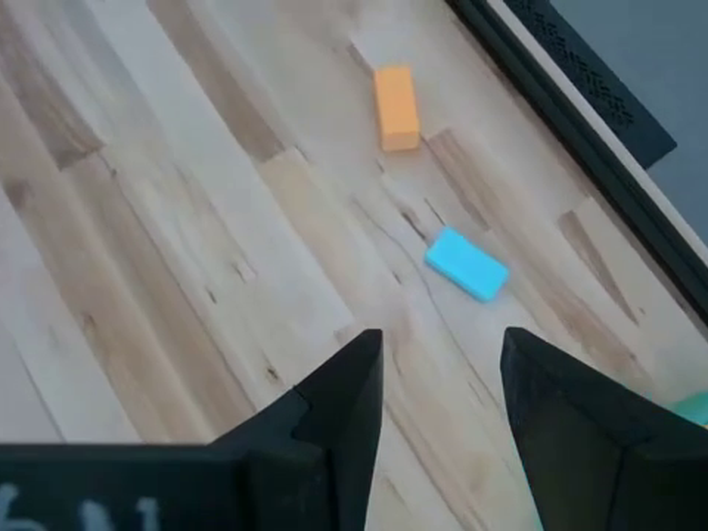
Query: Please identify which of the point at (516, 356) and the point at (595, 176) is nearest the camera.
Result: The point at (516, 356).
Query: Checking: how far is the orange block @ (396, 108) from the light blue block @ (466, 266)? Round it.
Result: 5 inches.
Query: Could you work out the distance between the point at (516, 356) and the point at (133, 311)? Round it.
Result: 14 inches.
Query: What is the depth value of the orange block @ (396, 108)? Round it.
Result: 15 inches.
